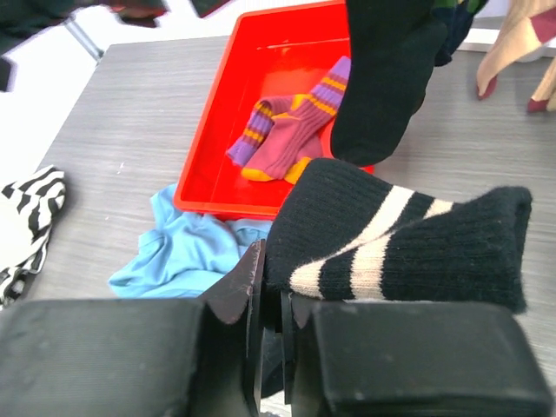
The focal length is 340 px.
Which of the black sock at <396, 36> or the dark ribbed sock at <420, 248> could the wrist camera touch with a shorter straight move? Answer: the dark ribbed sock
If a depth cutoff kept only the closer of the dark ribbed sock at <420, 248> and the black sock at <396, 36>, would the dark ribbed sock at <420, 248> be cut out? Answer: no
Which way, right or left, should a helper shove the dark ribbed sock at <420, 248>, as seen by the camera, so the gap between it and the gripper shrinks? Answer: left
